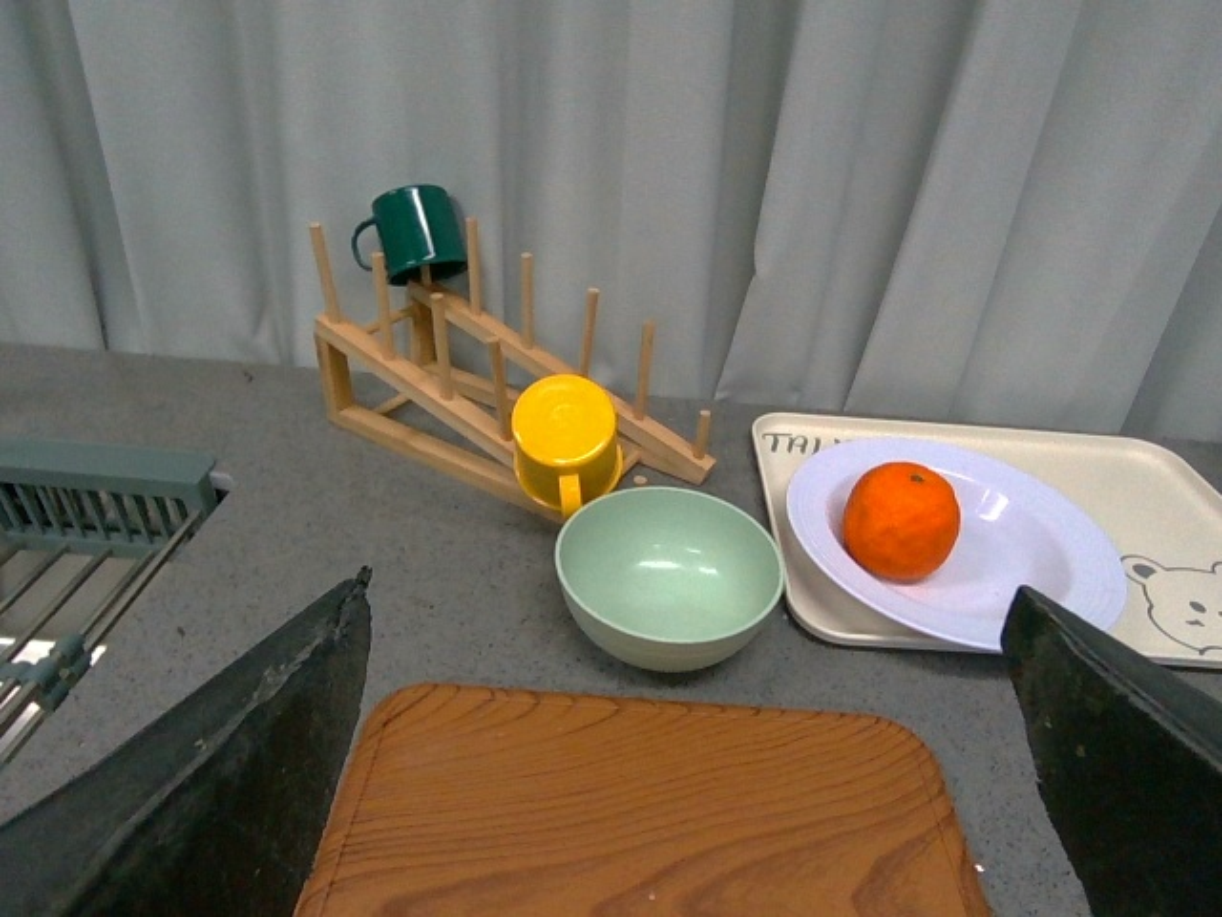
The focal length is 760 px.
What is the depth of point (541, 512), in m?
0.576
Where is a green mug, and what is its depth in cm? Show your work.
Pixel: (413, 218)
Endpoints: (393, 189), (415, 278)
Apparent span = √((415 − 393)² + (278 − 189)²) = 92 px
Actual span ≈ 7.5 cm
Distance from the camera = focal length × actual span / apparent span = 760 × 7.5 / 92 = 62.0 cm
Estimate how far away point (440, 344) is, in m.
0.593
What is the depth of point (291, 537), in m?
0.541
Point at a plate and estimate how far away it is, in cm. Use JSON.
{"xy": [1024, 535], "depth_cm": 57.7}
